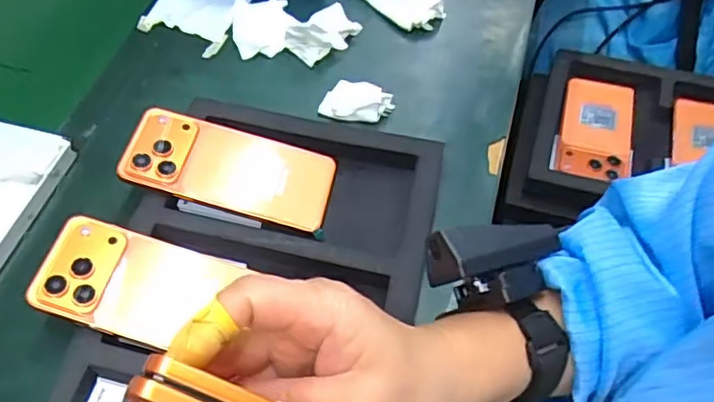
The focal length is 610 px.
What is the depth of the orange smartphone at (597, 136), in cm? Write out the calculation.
Edges: (605, 82), (588, 178)
Physical size across the view ≈ 11.1 cm
Size in the image = √((605 − 588)² + (178 − 82)²) = 97 px
Distance from the camera = focal length × physical size ÷ size in the image = 610 × 11.1 ÷ 97 = 69.8 cm
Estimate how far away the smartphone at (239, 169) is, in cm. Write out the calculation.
Edges: (130, 140), (329, 199)
Physical size across the view ≈ 16.5 cm
Size in the image = √((329 − 130)² + (199 − 140)²) = 208 px
Distance from the camera = focal length × physical size ÷ size in the image = 610 × 16.5 ÷ 208 = 48.4 cm
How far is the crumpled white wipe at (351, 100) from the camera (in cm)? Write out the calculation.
Edges: (320, 102), (394, 109)
Physical size across the view ≈ 6.7 cm
Size in the image = √((394 − 320)² + (109 − 102)²) = 74 px
Distance from the camera = focal length × physical size ÷ size in the image = 610 × 6.7 ÷ 74 = 55.2 cm
